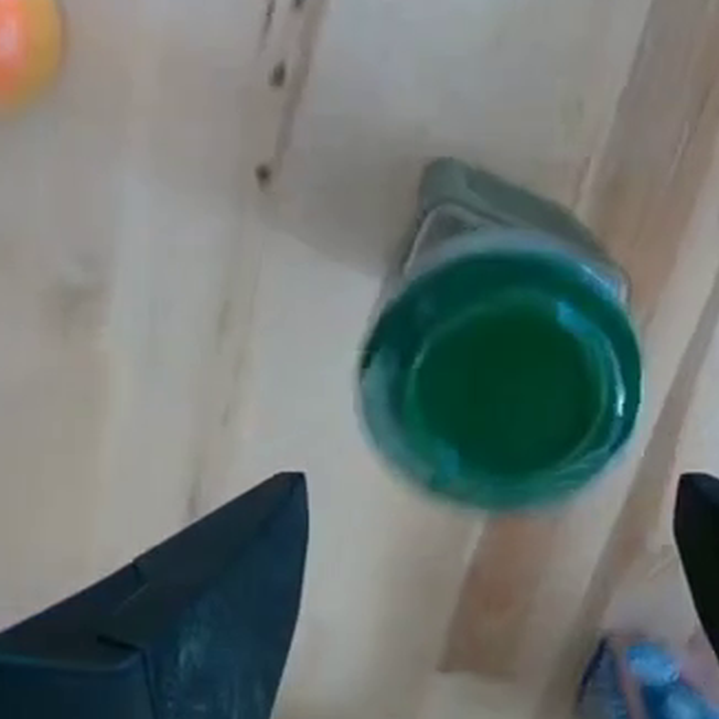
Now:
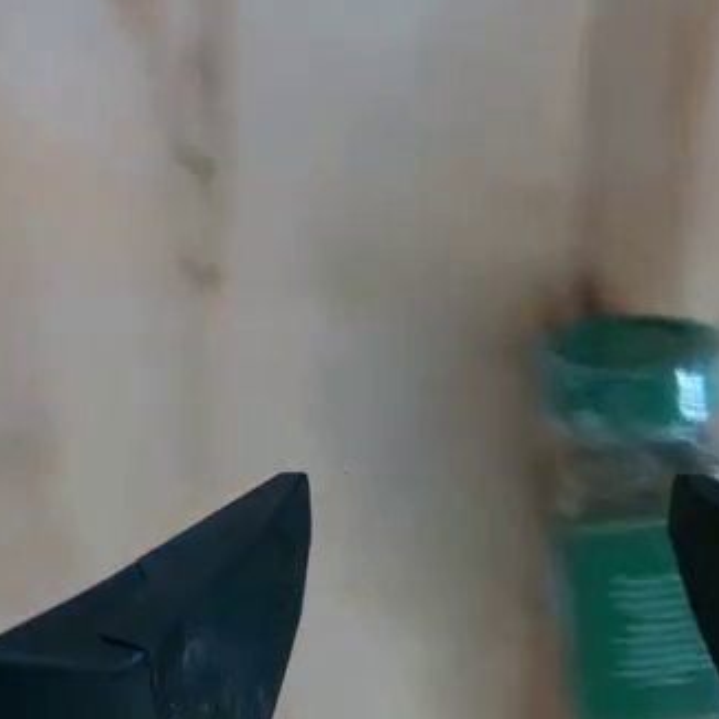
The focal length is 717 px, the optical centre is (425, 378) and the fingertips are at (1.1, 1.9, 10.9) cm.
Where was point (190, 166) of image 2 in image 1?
[273, 72]
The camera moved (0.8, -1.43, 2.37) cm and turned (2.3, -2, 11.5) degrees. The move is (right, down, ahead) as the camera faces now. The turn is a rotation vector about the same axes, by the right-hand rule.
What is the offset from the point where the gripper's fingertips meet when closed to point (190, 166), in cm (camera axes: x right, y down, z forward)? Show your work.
In image 1: (273, 72)
Lens distortion: small
Without the rotation = (273, 72) rotated by (-2.3, 2, -11.5) degrees = (247, 140)
Disparity in x = 247 − 190 = 57 px
Pixels from centre = 247 − 425 = -178 px
Depth = (focal length × move right − pixels from centre × move ahead) / disparity = (717 × 0.8 − (-178) × 2.37) / 57 = (573.6 − (-421.86)) / 57 = 995.46 / 57 = 17.5 cm
Right of the camera = (x − centre x) × depth / focal length = (190 − 425) × 17.5 / 717 = -5.7 cm
Down from the camera = (y − centre y) × depth / focal length = (166 − 378) × 17.5 / 717 = -5.2 cm
From the fingertips = (right, down, depth) − fingertips = (-5.7, -5.2, 17.5) − (1.1, 1.9, 10.9) = (-6.8, -7.1, 6.6) cm
Is that point where the fingertips would close? no
